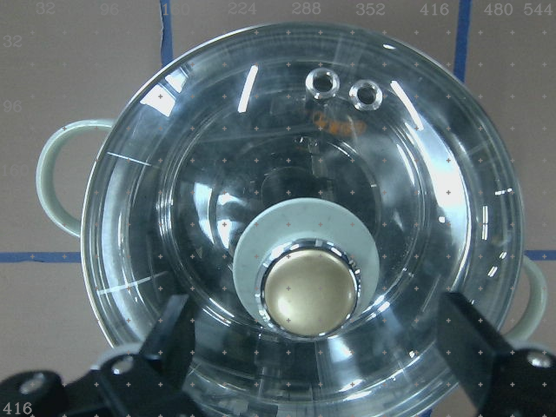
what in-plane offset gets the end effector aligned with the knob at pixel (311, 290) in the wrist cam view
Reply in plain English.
Lining the jaws up with the knob at pixel (311, 290) requires a translation of 0.1 centimeters left and 0.5 centimeters up.

